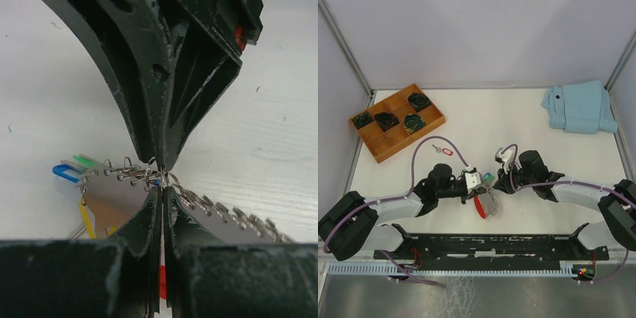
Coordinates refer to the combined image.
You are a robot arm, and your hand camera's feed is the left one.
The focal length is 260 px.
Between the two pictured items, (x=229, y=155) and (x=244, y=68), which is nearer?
(x=229, y=155)

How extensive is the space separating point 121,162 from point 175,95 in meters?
0.119

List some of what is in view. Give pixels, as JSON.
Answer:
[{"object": "grey ridged strap", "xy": [242, 222]}]

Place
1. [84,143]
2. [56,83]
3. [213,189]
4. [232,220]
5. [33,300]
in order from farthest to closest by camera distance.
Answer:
[56,83], [84,143], [213,189], [232,220], [33,300]

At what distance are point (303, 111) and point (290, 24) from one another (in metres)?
0.110

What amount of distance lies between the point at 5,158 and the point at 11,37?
152mm

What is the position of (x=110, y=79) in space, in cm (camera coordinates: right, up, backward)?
(-2.4, 4.0, -13.0)

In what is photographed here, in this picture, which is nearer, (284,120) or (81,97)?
(284,120)

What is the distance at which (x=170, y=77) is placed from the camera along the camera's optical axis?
0.334ft

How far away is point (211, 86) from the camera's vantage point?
150 mm

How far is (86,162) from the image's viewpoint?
9.34 inches

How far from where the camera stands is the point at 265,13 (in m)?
0.283

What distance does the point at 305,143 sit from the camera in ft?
0.747

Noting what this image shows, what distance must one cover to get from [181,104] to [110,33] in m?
0.049

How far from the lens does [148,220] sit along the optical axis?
9.4cm

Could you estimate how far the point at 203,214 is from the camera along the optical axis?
0.144m

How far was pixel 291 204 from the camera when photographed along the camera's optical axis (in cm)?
21.1

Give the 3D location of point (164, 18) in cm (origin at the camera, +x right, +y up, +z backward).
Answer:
(0.2, 4.3, -7.8)
